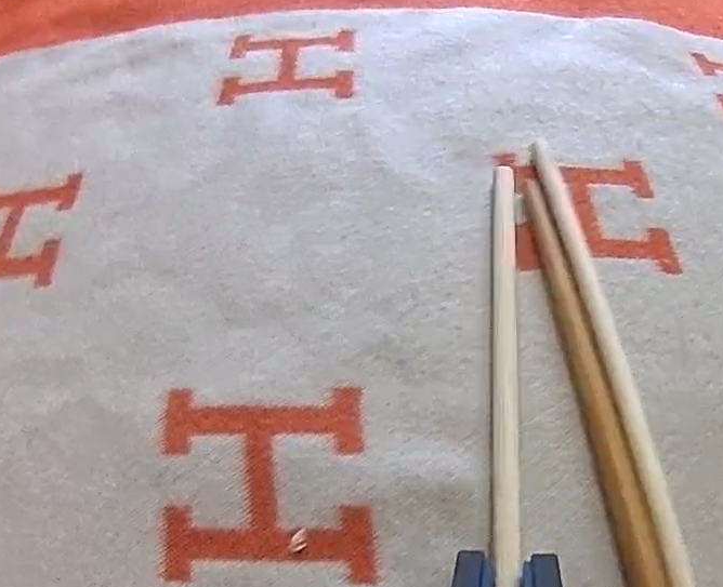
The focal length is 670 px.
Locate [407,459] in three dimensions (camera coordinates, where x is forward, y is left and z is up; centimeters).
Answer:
(13.9, -0.9, -3.5)

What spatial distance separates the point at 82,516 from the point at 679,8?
288 millimetres

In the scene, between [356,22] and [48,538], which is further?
[356,22]

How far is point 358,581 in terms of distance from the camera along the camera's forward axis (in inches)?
4.92

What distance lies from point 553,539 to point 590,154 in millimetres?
120

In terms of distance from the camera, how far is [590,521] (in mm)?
127

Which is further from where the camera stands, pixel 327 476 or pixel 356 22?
pixel 356 22

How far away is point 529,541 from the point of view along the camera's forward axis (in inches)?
4.96

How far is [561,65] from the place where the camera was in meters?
0.221

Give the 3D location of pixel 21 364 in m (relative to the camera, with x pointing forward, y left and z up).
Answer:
(0.162, 0.093, -0.015)

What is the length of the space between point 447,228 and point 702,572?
107 millimetres

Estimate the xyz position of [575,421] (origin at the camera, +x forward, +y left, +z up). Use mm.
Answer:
(141, -47, -28)

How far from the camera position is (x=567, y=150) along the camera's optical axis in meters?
0.194

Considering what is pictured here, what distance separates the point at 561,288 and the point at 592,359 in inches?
0.85

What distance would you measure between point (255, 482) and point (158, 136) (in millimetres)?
124

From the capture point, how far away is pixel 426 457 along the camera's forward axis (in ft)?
0.457

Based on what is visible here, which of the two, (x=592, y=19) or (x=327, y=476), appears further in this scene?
(x=592, y=19)

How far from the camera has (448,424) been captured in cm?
14.4

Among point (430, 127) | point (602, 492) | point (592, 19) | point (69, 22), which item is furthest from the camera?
point (69, 22)

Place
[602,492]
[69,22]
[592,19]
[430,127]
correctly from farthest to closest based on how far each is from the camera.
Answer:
[69,22]
[592,19]
[430,127]
[602,492]

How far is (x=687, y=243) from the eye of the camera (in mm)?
171

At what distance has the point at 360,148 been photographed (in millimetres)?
198

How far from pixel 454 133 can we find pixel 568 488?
0.114 metres
